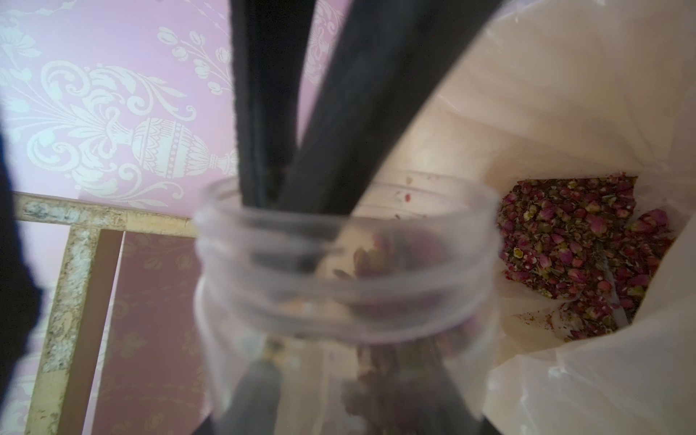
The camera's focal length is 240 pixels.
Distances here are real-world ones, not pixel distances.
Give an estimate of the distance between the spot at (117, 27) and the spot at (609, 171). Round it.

60 centimetres

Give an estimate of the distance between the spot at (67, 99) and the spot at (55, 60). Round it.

4 centimetres

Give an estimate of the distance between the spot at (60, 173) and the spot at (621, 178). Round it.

64 centimetres

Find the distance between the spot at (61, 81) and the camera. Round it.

30 centimetres

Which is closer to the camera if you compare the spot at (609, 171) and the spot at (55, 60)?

The spot at (609, 171)

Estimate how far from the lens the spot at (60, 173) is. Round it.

30 centimetres

